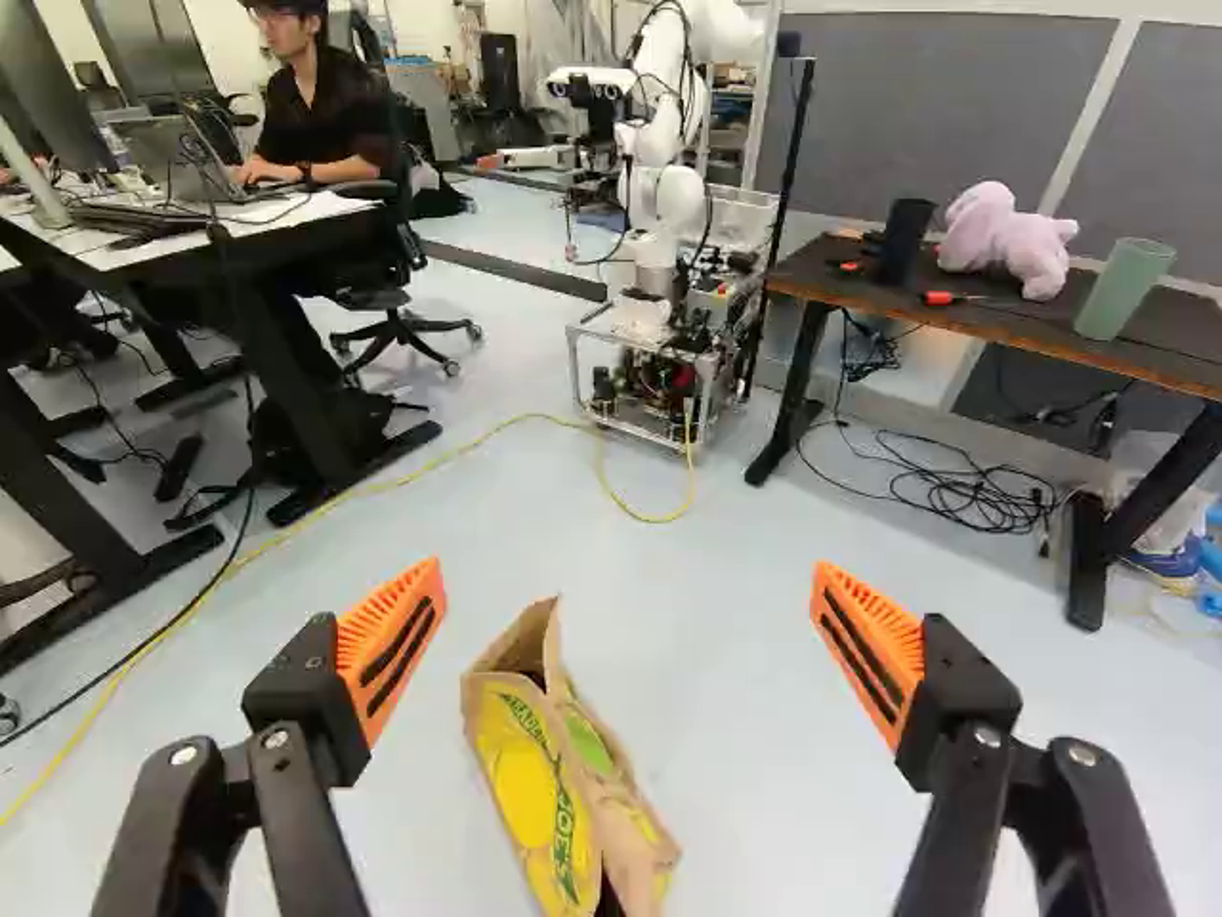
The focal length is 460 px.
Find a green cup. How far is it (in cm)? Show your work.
Pixel: (1125, 287)
Edges: (1098, 276), (1142, 300)
Size in pixels = sqrt((1142 - 1098)^2 + (300 - 276)^2) = 50 px
True size ≈ 8.1 cm
Distance = focal length * true size / size in pixels = 460 * 8.1 / 50 = 74.5 cm
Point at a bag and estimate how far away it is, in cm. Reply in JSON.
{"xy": [564, 784], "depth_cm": 64.2}
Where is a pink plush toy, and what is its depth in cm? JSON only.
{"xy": [1011, 237], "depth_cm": 95.8}
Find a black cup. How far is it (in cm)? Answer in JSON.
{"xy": [907, 241], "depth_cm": 97.3}
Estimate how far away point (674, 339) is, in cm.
131.4
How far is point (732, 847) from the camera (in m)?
0.776
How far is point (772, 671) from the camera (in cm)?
100.4
